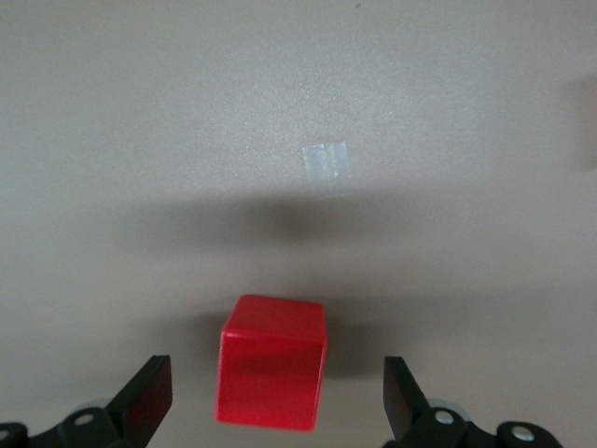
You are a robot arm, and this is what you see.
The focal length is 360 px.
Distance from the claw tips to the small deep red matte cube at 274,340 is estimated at 1.1 cm.
